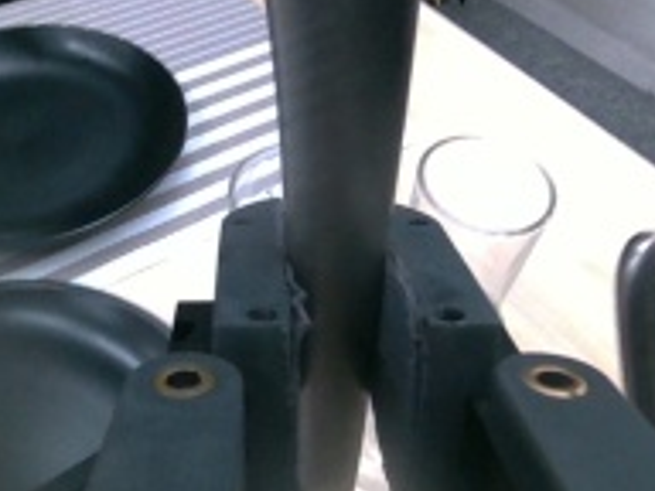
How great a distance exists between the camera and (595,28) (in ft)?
6.17

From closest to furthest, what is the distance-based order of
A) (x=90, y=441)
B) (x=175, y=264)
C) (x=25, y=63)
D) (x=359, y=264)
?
1. (x=359, y=264)
2. (x=90, y=441)
3. (x=175, y=264)
4. (x=25, y=63)

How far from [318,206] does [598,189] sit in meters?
0.46

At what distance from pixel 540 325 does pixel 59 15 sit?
432 mm

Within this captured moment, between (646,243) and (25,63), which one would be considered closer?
(646,243)

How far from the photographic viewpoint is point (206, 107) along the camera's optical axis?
0.52 metres

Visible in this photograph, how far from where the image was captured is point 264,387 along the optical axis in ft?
0.26

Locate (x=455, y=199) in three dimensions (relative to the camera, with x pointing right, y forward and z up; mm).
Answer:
(61, 369, 23)

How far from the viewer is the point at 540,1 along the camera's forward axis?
6.452ft

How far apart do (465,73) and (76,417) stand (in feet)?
1.28

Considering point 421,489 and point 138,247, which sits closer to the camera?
point 421,489

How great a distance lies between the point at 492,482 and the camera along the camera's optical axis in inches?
3.05

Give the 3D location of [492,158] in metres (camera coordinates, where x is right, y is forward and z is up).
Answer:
(0.078, 0.362, 0.042)

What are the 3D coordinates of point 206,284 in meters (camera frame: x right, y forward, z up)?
(-0.069, 0.418, -0.022)

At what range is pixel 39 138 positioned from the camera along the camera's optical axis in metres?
0.47

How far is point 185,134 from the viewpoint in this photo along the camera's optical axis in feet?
1.52

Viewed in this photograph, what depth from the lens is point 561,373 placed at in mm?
76

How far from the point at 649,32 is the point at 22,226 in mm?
1771

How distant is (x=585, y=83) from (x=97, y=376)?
5.326 ft

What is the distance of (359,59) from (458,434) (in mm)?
41

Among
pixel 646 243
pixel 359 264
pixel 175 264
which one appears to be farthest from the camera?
pixel 175 264

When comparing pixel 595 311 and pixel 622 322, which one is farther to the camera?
pixel 595 311

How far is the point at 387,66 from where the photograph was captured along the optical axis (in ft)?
0.23
